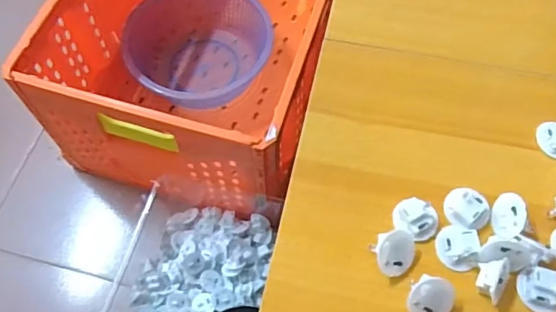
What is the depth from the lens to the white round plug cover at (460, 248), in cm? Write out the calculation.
Edge pixels: (457, 224), (457, 271)
True size across the line of sight ≈ 3.4 cm
Apparent size = 271 − 224 = 47 px
Focal length ≈ 530 px
Depth = focal length × true size ÷ apparent size = 530 × 3.4 ÷ 47 = 38.3 cm
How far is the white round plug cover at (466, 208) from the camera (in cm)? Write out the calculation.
Edge pixels: (443, 208), (490, 208)
True size across the line of sight ≈ 3.5 cm
Apparent size = 490 − 443 = 47 px
Depth = focal length × true size ÷ apparent size = 530 × 3.5 ÷ 47 = 39.5 cm
